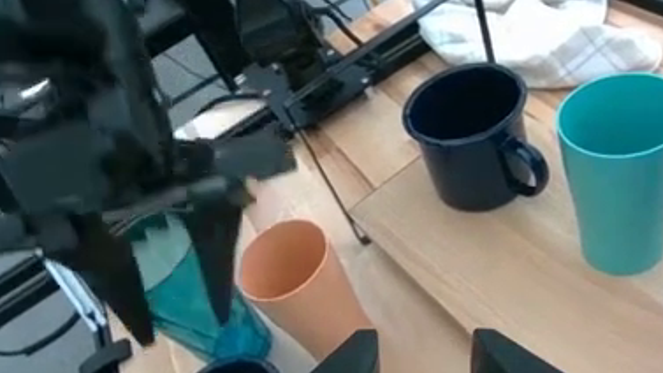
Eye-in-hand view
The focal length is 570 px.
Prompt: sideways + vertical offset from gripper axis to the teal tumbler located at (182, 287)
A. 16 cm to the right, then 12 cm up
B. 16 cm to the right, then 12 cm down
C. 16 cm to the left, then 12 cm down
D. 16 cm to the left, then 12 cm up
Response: C

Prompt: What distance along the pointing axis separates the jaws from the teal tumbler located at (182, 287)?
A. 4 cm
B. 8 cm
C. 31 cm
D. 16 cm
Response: C

